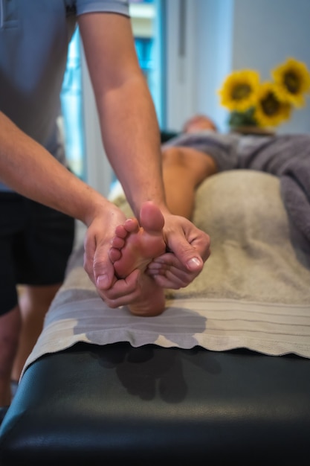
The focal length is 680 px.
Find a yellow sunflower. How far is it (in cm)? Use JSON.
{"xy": [270, 106], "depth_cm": 264.9}
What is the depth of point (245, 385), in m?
1.095
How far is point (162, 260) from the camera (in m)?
1.207
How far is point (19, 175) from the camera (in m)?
1.210
